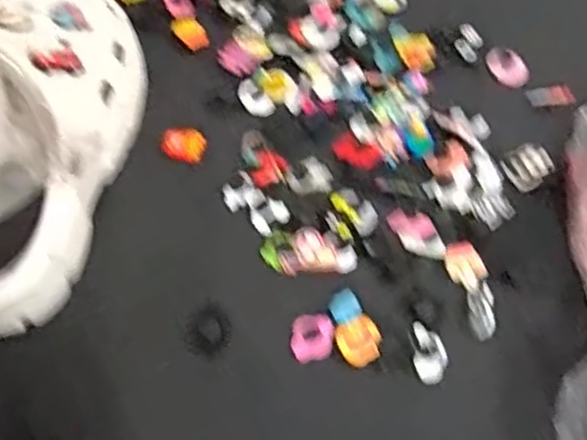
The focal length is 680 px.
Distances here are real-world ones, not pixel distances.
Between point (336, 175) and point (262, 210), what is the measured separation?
5.9cm

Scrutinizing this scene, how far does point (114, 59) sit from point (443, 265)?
0.247m

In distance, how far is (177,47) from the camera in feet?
1.678

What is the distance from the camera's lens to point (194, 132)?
0.466m

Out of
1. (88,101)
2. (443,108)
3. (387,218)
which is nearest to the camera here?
(88,101)

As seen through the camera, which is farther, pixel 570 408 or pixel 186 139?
pixel 186 139

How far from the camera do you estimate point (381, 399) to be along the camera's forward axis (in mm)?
465

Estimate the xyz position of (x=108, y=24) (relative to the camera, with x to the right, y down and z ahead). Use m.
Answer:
(-0.121, -0.128, 0.442)

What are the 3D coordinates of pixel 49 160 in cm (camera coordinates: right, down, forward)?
(-13.1, -3.2, 36.3)

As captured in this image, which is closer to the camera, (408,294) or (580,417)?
(580,417)

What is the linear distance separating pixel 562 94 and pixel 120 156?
31.6cm

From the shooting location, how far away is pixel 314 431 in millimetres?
470

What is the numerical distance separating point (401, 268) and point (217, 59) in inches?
8.15

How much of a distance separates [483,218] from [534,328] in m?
0.079

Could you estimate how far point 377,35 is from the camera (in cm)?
53.1

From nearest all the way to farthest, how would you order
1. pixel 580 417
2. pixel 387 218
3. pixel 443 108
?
1. pixel 580 417
2. pixel 387 218
3. pixel 443 108

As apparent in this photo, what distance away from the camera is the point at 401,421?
45.7 cm

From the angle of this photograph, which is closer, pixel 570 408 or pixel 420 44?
pixel 570 408

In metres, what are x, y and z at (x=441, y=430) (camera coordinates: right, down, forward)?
(0.098, 0.138, 0.445)

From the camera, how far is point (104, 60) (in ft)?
1.382

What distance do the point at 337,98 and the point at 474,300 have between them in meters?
0.173

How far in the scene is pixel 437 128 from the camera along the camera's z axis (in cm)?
47.9

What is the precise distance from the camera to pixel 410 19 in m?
0.547
